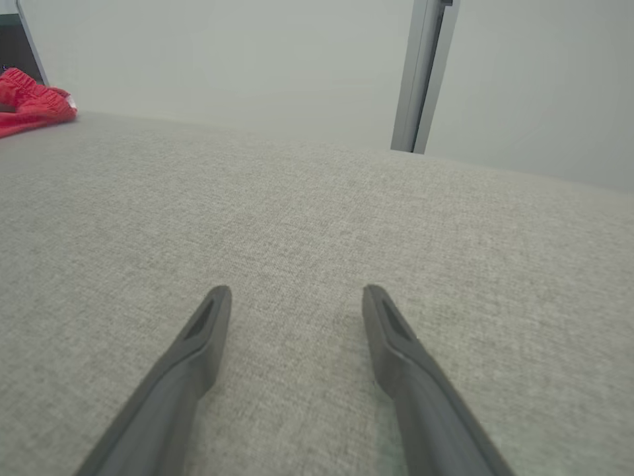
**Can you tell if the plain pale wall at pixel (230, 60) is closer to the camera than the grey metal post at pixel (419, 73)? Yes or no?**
no

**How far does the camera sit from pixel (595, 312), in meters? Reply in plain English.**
The camera is separated from pixel (595, 312) by 0.120m.

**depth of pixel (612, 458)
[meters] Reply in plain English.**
Measured from the camera, pixel (612, 458) is 0.077m away.

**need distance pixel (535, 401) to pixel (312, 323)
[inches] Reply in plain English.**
Measured in 3D, the distance from pixel (535, 401) to pixel (312, 323) is 2.6in.

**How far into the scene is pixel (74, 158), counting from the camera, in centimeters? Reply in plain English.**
The camera sees pixel (74, 158) at a depth of 23.0cm.

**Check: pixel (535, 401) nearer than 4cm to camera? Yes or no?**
no

